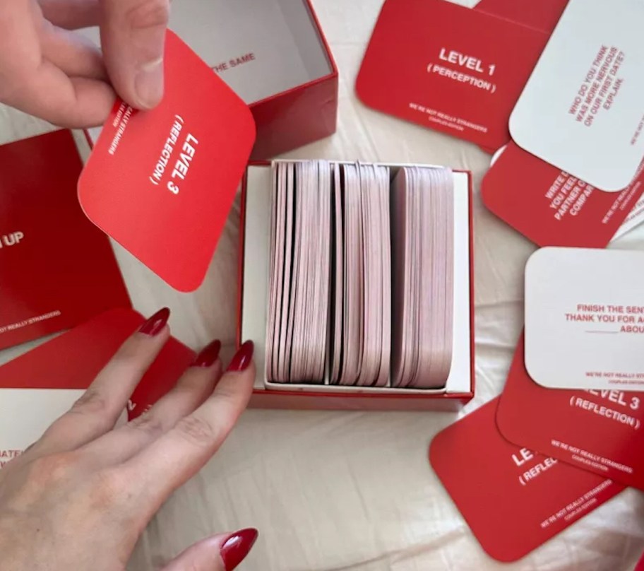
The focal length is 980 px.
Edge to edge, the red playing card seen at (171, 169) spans 2 inches.
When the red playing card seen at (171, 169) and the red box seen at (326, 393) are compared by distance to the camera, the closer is the red playing card.
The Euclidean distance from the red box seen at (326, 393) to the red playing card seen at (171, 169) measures 5 inches.
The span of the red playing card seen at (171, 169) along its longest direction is 3 inches.
